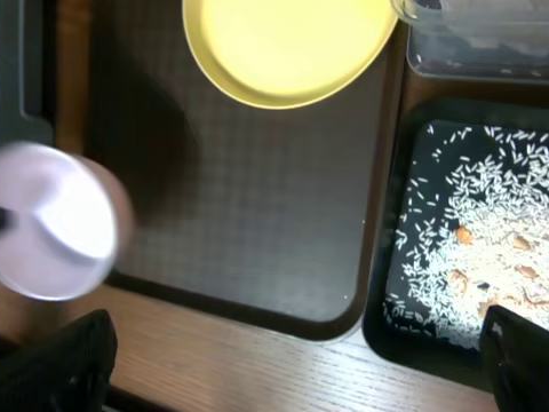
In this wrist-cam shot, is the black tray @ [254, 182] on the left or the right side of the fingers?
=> left
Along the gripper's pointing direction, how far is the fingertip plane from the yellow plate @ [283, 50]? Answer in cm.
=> 26.2
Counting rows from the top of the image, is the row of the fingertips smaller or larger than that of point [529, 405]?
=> smaller
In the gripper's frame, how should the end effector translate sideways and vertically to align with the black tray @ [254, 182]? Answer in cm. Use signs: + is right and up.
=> -3.3, -4.7
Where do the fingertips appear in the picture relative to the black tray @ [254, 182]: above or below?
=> below
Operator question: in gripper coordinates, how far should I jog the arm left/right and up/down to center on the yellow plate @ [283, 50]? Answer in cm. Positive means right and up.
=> -0.8, 5.9
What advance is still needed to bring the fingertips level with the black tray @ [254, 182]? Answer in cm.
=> 23.4
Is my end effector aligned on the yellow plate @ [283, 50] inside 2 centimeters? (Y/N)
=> N
